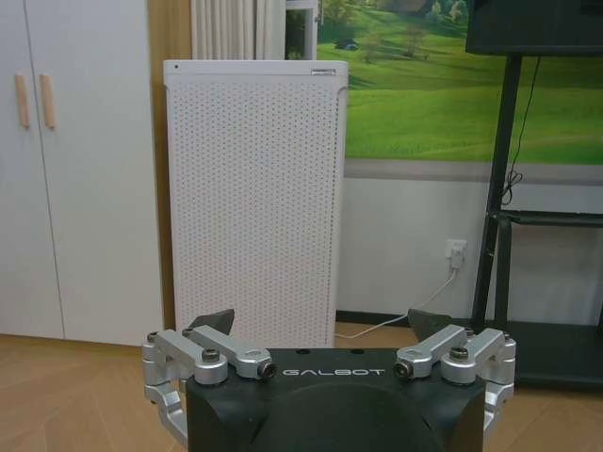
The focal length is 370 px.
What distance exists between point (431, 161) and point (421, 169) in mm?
52

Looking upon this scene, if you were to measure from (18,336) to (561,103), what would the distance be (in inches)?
92.18

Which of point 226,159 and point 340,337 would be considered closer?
point 226,159

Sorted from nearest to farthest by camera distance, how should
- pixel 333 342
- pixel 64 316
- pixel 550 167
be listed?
pixel 333 342
pixel 64 316
pixel 550 167

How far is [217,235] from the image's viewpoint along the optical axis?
1.206 m

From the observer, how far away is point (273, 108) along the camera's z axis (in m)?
1.103

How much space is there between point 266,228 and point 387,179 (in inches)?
27.16

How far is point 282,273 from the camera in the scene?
1.210 metres

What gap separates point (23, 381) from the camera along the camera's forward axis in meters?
1.258

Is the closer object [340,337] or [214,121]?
[214,121]

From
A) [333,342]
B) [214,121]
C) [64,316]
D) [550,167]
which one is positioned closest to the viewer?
[214,121]

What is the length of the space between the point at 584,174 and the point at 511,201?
300mm

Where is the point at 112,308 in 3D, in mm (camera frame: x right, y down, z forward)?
(-694, 275, 1340)

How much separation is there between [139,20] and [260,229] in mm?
737

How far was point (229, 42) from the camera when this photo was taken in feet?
4.662

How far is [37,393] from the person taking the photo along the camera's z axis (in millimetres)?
1203

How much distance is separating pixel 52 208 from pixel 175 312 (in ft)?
1.847

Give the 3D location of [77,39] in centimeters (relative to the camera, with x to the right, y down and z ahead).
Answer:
(-71.0, -61.0, 115.3)

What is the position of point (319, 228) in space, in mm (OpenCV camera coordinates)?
(51, -13, 1166)

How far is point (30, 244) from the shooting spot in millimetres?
1321

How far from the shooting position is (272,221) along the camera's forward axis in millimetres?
1177

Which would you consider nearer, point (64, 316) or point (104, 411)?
point (104, 411)

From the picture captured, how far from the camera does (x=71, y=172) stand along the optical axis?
1.248 m
